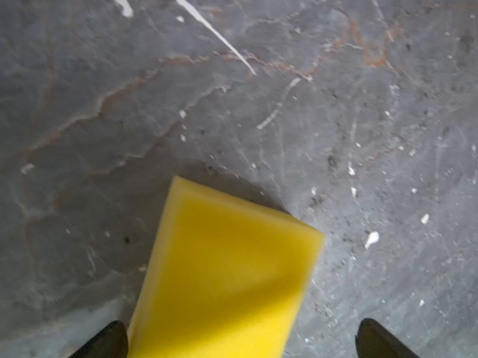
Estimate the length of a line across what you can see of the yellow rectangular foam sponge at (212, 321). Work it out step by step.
Real size ≈ 6.8 cm
Edges: (139, 298), (284, 344)
Size in the image = √((284 - 139)² + (344 - 298)²) = 152 px
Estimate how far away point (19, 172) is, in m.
0.09
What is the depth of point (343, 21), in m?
0.12
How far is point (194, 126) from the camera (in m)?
0.11
